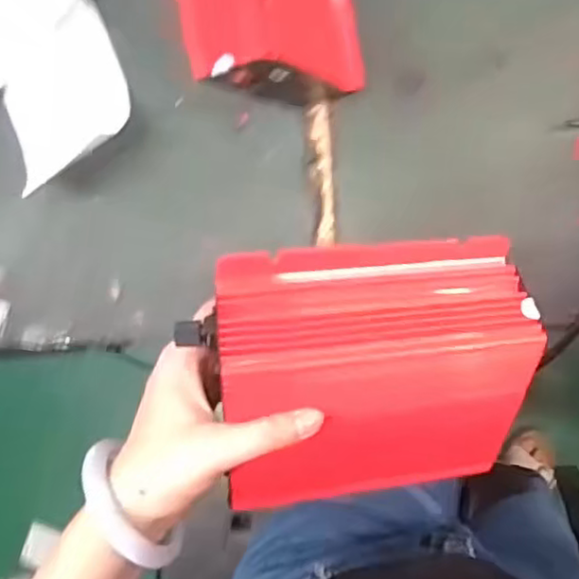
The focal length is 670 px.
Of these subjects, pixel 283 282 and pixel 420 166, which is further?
pixel 420 166

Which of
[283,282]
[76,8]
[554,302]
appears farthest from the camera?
[76,8]

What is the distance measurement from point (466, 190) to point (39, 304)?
390 mm

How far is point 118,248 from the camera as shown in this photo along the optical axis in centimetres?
61.0

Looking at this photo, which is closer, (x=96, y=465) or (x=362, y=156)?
(x=96, y=465)

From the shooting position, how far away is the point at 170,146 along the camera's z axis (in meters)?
0.589

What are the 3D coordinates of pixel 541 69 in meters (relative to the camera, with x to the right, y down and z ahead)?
(0.208, -0.182, 0.519)

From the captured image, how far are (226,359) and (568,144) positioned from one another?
0.349 metres

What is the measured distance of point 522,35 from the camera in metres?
0.522

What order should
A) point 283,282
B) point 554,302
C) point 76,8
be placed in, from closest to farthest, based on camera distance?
point 283,282
point 554,302
point 76,8

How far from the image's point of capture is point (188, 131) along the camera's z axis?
1.915 feet

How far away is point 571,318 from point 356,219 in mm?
197

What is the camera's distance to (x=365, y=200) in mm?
561

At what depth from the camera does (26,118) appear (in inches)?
23.86

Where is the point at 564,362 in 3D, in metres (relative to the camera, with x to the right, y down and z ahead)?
(0.467, 0.125, 1.086)

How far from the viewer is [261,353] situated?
342 millimetres

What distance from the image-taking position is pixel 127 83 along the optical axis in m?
0.588

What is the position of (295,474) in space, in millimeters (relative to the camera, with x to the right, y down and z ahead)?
(5, 107, 398)

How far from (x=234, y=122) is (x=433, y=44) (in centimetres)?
18.1

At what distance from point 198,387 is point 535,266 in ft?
1.010

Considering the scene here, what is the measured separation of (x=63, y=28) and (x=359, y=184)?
0.283 m

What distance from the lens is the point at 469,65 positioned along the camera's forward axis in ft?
1.744

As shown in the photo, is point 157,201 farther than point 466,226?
Yes
